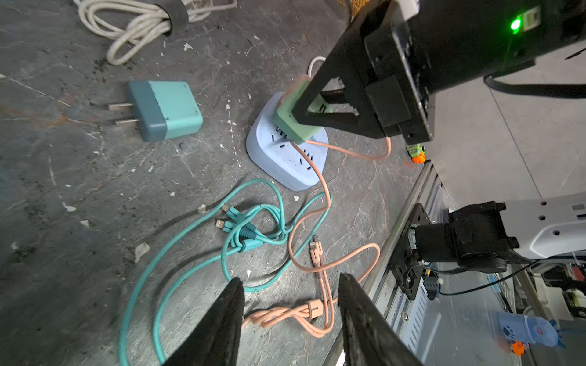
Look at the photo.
<question>Viewed from the camera, which direction does the green adapter located at <300, 132> move if it trades places with the teal adapter located at <165, 111>: right or left?</question>
<answer>Left</answer>
<question>Scanning the photo from its right edge to its left, does the centre come before or after the teal adapter located at <165, 111>?</question>
<answer>Before</answer>
